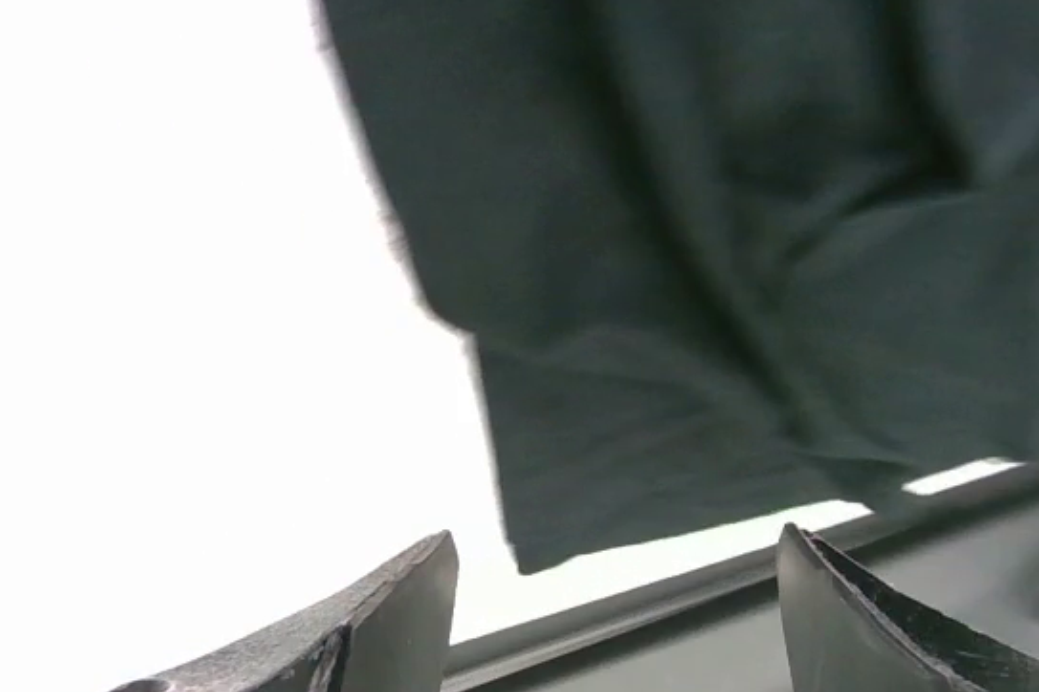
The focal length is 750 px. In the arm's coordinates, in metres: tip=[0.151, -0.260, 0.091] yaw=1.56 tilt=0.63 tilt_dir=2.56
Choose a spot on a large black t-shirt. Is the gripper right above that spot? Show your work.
Large black t-shirt: pixel (749, 243)
Going straight down, the gripper lands at: (511, 429)
Error right in the picture ~ 0.074 m
Error up in the picture ~ 0.052 m
Picture right, in the arm's axes = (cos(yaw), sin(yaw)) = (cos(1.56), sin(1.56)) = (0.011, 1.000)
Picture up, in the arm's axes = (-sin(yaw), cos(yaw)) = (-1.000, 0.011)
Move = error right * picture right + error up * picture up = 0.074 * (0.011, 1.000) + 0.052 * (-1.000, 0.011) = (-0.051, 0.075) m
Goal = tip + move = (0.151, -0.260) + (-0.051, 0.075) = (0.100, -0.185) m
Length of the move = sqrt((-0.051)**2 + 0.075**2) = 0.091 m
Lined up (within 0.02 m)? 0.091 >= 0.02, so no
